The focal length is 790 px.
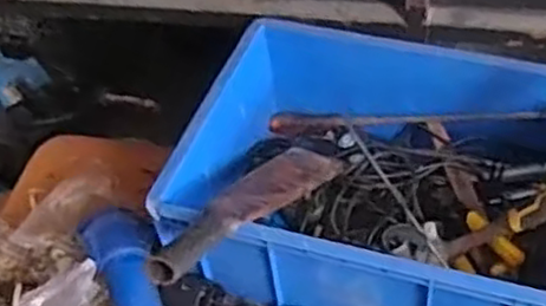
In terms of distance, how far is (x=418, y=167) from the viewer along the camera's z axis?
3.426 ft

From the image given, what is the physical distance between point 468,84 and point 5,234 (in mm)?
670

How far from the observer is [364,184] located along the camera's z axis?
101.0 cm

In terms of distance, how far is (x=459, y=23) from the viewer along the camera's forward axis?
42.48 inches

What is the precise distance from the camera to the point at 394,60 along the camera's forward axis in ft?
3.671

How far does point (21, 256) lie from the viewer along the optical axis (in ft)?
3.677

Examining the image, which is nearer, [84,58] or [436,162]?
[436,162]

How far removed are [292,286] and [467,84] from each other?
0.381 meters

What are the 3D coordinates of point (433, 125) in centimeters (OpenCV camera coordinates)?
(22.6, -3.9, 111.3)

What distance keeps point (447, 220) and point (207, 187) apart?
1.042 ft

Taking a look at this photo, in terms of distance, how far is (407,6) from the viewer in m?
1.057

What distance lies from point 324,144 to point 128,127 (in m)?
0.674

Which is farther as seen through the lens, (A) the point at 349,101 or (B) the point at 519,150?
(A) the point at 349,101

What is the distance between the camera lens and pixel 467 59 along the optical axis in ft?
3.549

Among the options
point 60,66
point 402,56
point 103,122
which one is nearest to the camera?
point 402,56

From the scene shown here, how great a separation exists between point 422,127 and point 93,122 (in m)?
0.797

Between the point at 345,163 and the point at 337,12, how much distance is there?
0.217 meters

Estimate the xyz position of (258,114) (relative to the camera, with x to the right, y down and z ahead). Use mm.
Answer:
(-20, -56, 1155)

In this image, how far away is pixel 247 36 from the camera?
3.629 feet

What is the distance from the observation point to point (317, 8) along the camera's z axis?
44.36 inches

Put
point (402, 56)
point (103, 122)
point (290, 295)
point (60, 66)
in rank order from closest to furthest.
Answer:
point (290, 295), point (402, 56), point (103, 122), point (60, 66)

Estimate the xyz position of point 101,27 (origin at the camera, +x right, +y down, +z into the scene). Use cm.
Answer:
(-41.6, -30.4, 202.0)
